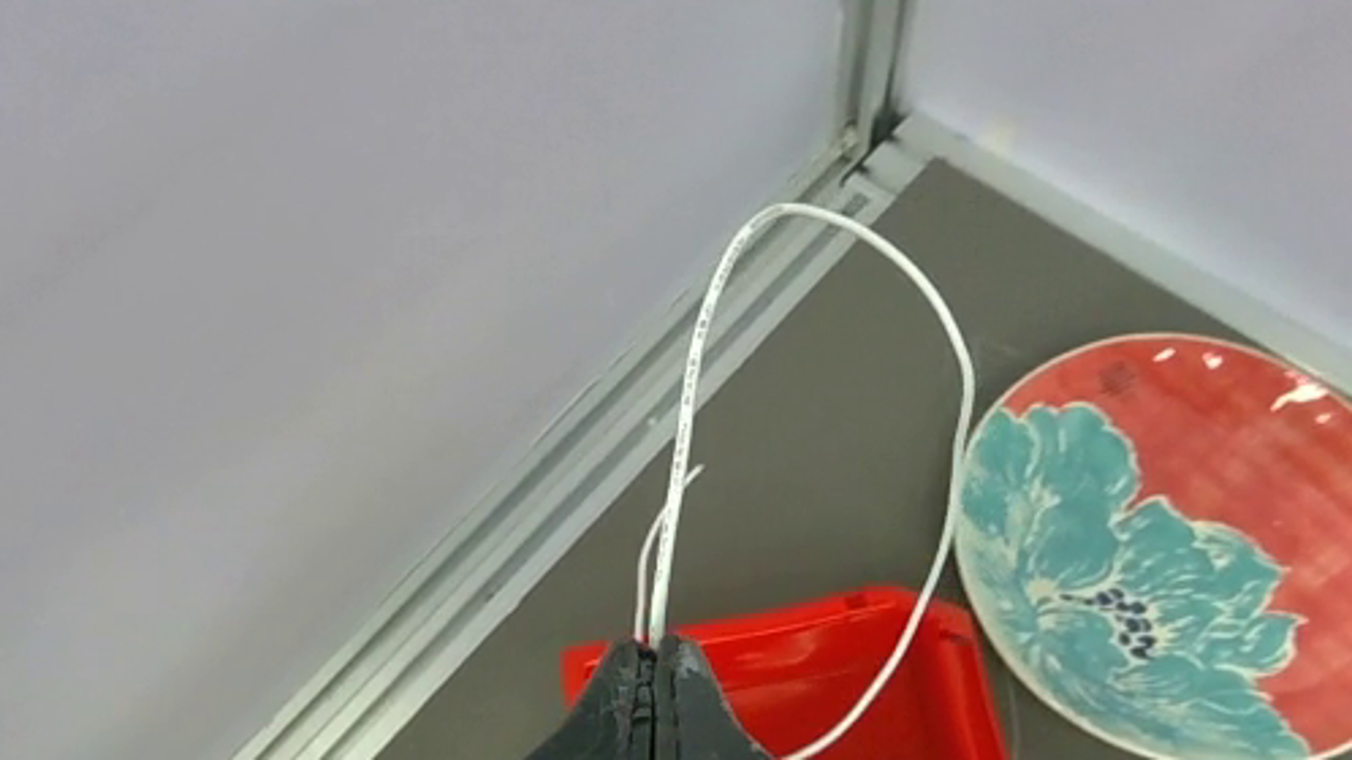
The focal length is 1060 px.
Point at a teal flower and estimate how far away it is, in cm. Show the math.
Location: (1119, 606)
Endpoints: (968, 466), (1308, 753)
Apparent size = √((1308 - 968)² + (753 - 466)²) = 445 px
Physical size ≈ 19.1 cm
Depth = focal length × physical size / apparent size = 1060 × 19.1 / 445 = 45.5 cm
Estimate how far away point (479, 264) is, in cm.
46.9
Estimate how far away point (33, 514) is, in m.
0.362
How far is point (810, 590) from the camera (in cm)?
52.3
